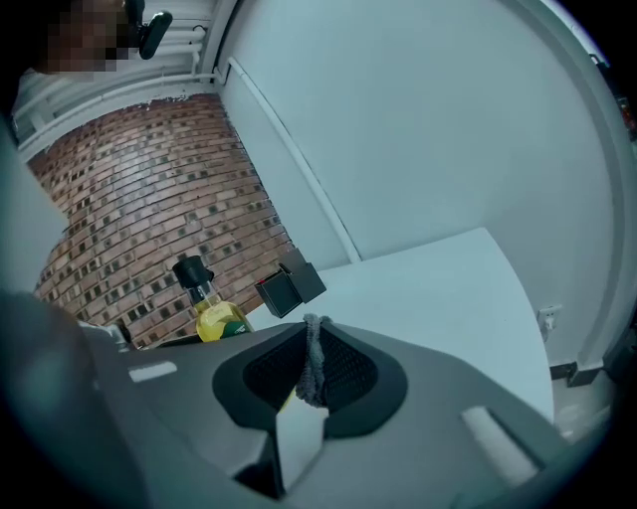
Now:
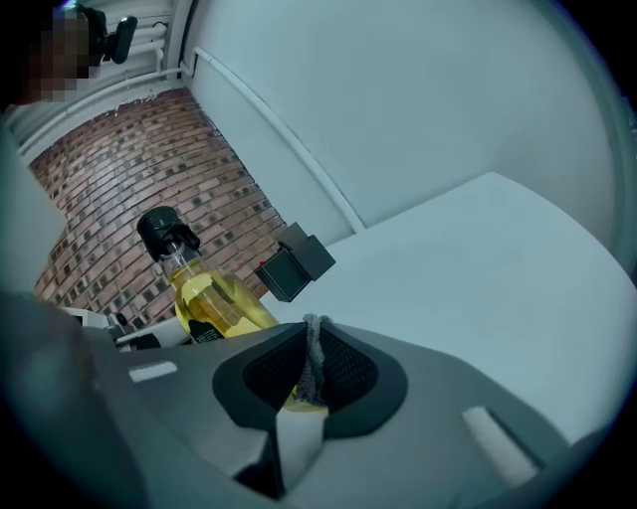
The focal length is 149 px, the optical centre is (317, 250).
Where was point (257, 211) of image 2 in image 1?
[266, 226]
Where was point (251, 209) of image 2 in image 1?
[261, 223]
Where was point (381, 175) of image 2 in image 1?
[380, 215]
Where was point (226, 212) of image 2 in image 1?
[238, 223]
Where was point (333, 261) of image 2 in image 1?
[325, 289]
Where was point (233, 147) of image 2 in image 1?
[252, 162]
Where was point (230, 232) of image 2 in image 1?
[239, 242]
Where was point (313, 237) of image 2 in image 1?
[309, 264]
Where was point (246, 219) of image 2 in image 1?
[255, 232]
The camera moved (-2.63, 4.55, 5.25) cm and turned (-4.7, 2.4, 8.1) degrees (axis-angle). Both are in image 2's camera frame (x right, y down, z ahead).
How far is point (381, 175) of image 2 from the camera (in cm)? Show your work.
Same point in image 1: (380, 215)
Lens distortion: too large to triangulate
Depth by eye ≈ 39.2 cm
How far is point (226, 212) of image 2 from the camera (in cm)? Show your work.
Same point in image 1: (238, 223)
Lens distortion: too large to triangulate
Depth by eye ≈ 65.1 cm
